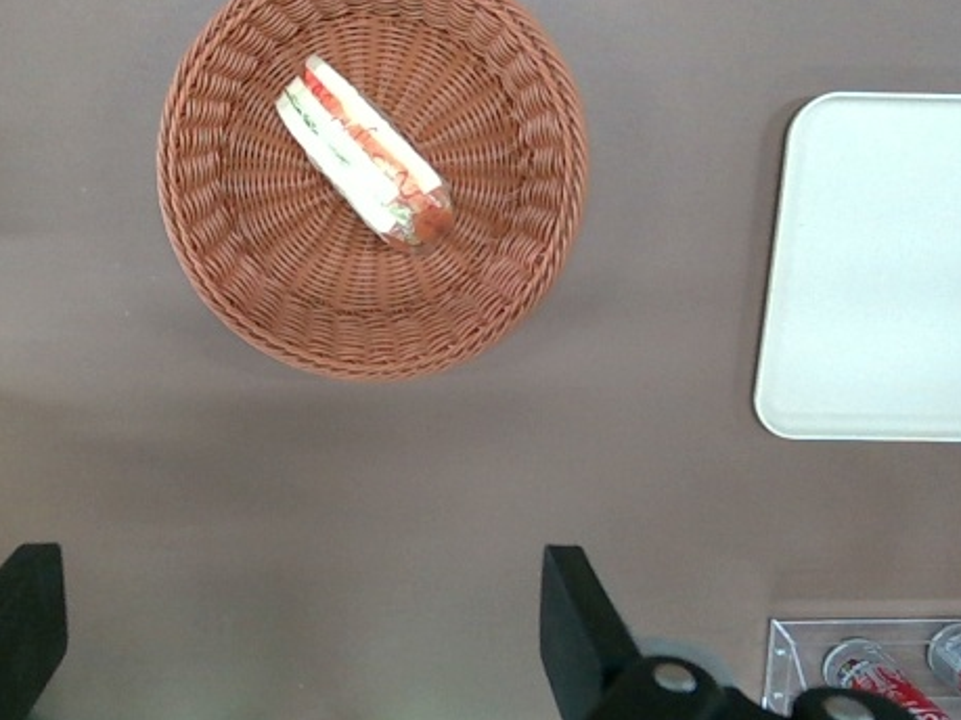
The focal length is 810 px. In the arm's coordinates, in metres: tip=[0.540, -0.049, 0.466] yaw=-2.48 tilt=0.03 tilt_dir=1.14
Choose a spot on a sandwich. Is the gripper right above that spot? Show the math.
Sandwich: pixel (361, 151)
Where the gripper would land: (368, 257)
Offset right in the picture: about -0.001 m
Offset up in the picture: about 0.078 m
Picture right, in the arm's axes = (cos(yaw), sin(yaw)) = (cos(-2.48), sin(-2.48)) = (-0.789, -0.614)
Picture up, in the arm's axes = (-sin(yaw), cos(yaw)) = (0.614, -0.789)
Move = offset right * picture right + offset up * picture up = -0.001 * (-0.789, -0.614) + 0.078 * (0.614, -0.789) = (0.049, -0.061) m
New position = tip + move = (0.540, -0.049) + (0.049, -0.061) = (0.589, -0.110) m
Distance to move = sqrt(0.049^2 + (-0.061)^2) = 0.078 m
Lined up (within 0.02 m)? 0.078 >= 0.02, so no
